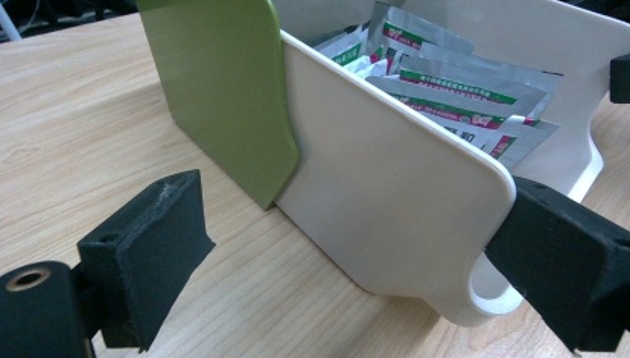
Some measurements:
Q: Which is closer to where the photo was taken from, point (43, 99) or the white side wall near (385, 185)? Use a full sentence.
A: In the comparison between point (43, 99) and the white side wall near (385, 185), the closer to the camera is the white side wall near (385, 185).
Q: Need depth of point (219, 101) from the camera. (in millimetres) Tell me briefly.
A: Measured from the camera, point (219, 101) is 174 mm away.
Q: As seen in the photo, which lies farther from the camera: point (340, 279) or point (25, 175)? Use a full sentence.
A: Of the two, point (340, 279) and point (25, 175), the farther is point (25, 175).
